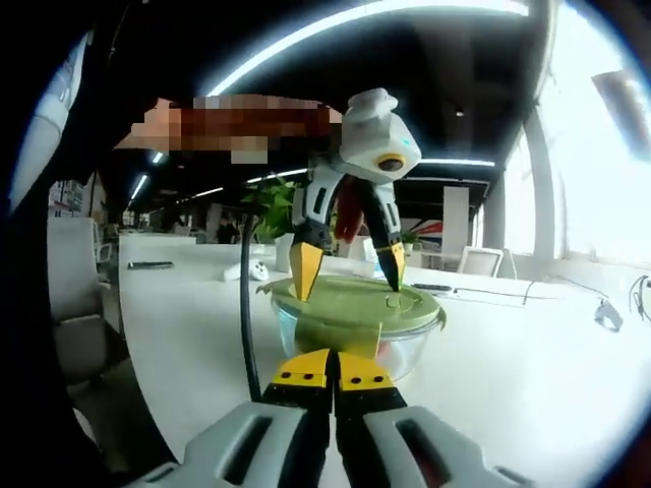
The range from the camera to the surface at column 509, row 330 is 1.1 feet.
Seen from the camera, of the surface at column 289, row 392 and the surface at column 475, row 155 the further one is the surface at column 475, row 155.
The distance from the camera to the surface at column 461, row 171 is 13.9 feet.
The front-to-back separation from the surface at column 442, row 110 back to the surface at column 158, row 198 is 6.5 feet.
The segment joining the surface at column 289, row 392 and the surface at column 475, row 155 has a length of 15.4 feet.
